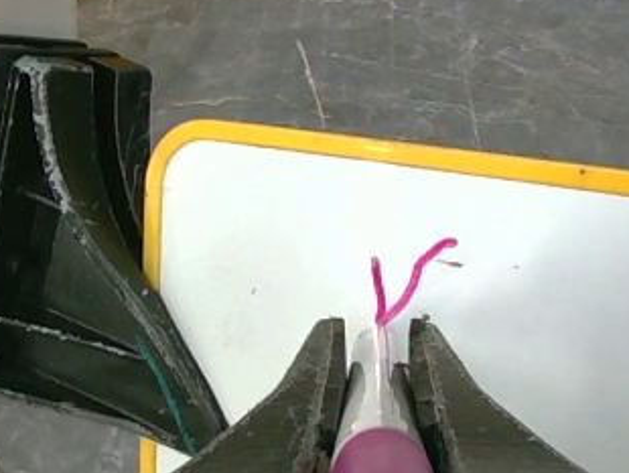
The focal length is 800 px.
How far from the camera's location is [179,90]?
0.466 metres

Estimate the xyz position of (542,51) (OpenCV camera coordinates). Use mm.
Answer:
(117, -95, 398)

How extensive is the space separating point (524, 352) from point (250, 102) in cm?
28.2

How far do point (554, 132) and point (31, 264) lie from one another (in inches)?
9.54

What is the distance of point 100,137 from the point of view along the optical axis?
9.57 inches

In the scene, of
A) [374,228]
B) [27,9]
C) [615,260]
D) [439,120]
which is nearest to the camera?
[615,260]

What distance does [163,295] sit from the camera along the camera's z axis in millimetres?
246

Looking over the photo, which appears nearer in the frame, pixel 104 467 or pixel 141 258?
pixel 141 258

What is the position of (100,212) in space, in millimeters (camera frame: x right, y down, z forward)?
(-62, -7, 238)

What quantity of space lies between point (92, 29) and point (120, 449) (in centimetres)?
28.2

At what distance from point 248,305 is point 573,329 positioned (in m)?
0.093

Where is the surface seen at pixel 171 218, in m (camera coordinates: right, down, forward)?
(-0.042, -0.005, 0.240)

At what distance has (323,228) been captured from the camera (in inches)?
8.60

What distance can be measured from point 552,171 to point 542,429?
0.066m

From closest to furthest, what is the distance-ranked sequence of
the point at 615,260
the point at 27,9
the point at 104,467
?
the point at 615,260 < the point at 27,9 < the point at 104,467

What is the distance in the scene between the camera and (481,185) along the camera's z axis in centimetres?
19.6

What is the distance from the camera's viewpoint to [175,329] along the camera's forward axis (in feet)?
0.794

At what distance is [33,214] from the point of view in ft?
0.780

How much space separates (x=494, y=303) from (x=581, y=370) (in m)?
0.027

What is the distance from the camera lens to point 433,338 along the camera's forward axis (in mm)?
135

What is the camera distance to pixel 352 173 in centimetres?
21.2

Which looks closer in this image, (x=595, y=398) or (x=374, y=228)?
(x=595, y=398)

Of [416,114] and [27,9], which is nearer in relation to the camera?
[27,9]
